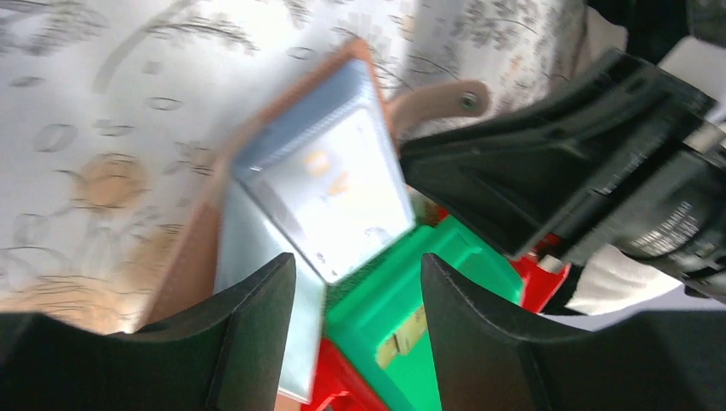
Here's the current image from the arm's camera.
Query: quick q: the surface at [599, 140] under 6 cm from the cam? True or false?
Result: false
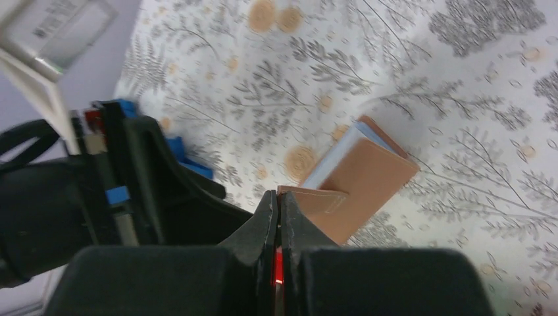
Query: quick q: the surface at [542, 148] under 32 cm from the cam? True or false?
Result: true
